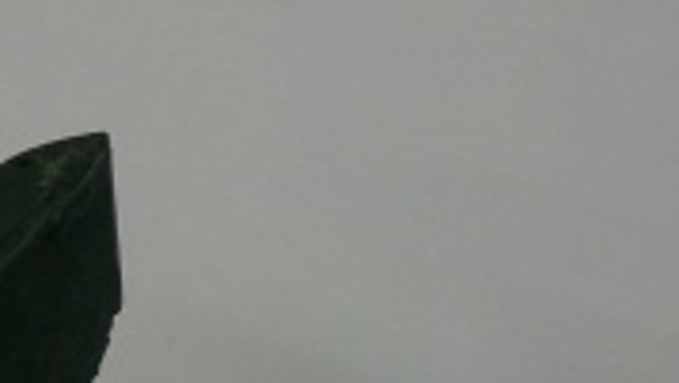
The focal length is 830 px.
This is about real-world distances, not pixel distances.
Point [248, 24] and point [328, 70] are 1.6 inches apart.
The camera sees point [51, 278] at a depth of 3.0 inches.
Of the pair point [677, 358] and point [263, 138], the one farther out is point [263, 138].
